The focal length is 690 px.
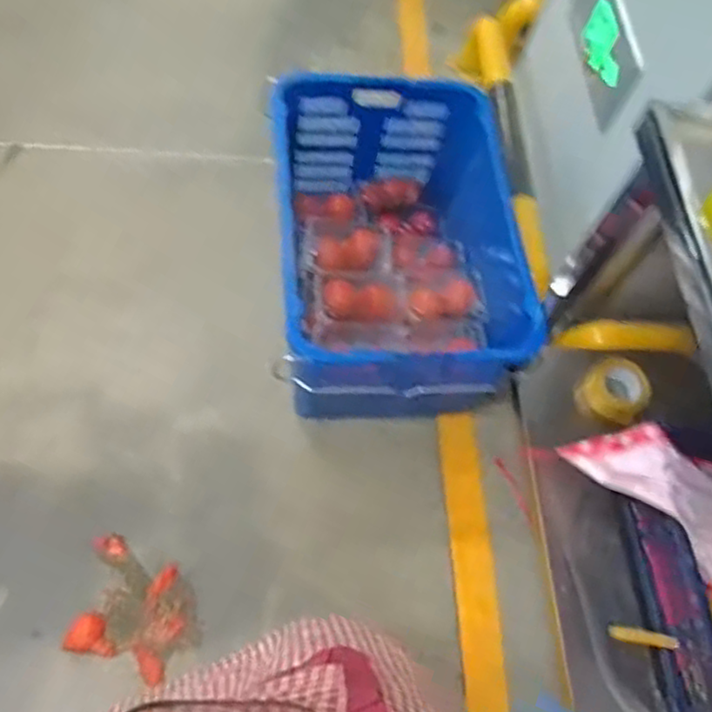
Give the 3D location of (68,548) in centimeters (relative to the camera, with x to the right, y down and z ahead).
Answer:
(-53.6, 35.9, 128.6)

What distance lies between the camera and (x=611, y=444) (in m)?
1.207

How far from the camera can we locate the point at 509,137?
5.817 feet

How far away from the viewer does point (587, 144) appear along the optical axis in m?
1.569

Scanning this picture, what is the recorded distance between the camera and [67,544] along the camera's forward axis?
1.287 m

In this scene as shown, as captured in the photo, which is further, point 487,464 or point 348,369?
point 487,464

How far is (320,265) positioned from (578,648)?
0.851m

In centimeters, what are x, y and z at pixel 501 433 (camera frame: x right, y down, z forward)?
(30.6, 16.3, 144.6)

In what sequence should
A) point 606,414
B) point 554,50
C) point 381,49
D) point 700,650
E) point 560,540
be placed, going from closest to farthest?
point 700,650
point 560,540
point 606,414
point 554,50
point 381,49

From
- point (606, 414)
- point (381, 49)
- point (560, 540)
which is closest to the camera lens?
point (560, 540)

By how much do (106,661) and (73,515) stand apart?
0.881 feet

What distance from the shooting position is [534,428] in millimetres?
1598

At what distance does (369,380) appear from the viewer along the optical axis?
1.242 m

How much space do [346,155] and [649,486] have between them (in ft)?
3.201

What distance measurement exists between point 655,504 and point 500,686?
1.534 ft

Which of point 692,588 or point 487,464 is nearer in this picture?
point 692,588

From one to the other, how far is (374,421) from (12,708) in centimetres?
81.4

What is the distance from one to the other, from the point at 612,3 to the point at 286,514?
1.272 m

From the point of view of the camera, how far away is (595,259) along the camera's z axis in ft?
3.667

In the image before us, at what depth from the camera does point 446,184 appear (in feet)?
5.475

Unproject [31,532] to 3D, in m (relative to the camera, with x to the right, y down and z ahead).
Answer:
(-0.603, 0.328, 1.283)

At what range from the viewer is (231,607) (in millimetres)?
1268

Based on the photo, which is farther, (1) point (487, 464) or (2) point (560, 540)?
(1) point (487, 464)
